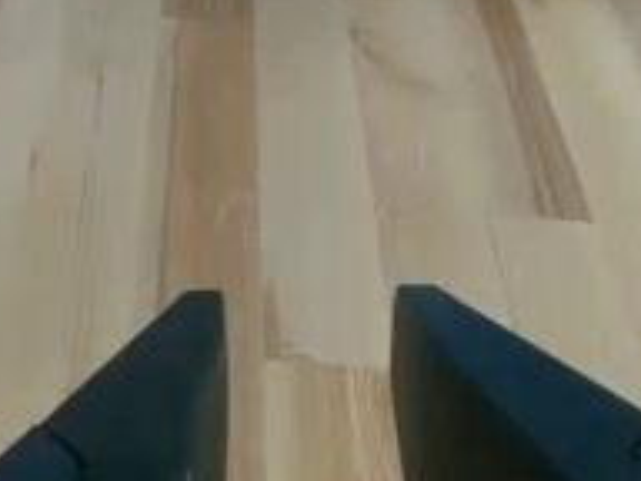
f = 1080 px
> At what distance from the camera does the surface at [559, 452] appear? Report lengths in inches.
roughly 2.9 in
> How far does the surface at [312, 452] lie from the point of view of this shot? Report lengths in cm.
roughly 33.3 cm
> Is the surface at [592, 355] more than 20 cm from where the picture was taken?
yes
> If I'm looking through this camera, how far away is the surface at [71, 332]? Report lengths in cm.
roughly 34.9 cm
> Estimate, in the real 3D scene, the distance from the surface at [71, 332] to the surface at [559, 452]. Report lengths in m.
roughly 0.292 m
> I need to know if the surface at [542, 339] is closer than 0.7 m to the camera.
yes
